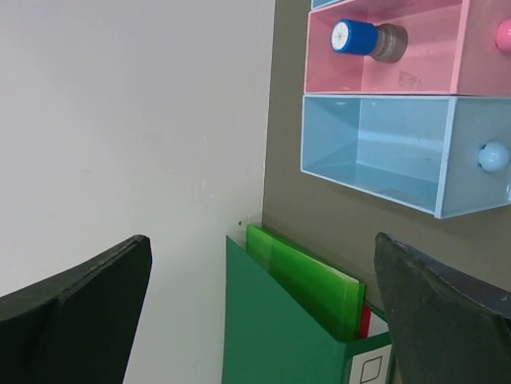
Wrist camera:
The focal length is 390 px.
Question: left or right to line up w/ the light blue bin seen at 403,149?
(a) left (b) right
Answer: (b)

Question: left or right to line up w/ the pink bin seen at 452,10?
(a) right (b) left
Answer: (a)

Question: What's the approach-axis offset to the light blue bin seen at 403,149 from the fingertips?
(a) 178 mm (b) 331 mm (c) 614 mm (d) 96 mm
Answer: (a)

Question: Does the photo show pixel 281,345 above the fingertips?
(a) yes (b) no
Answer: (b)

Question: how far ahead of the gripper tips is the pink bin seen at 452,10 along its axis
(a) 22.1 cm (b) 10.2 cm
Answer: (a)

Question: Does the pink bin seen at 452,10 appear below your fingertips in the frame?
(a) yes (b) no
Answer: (b)

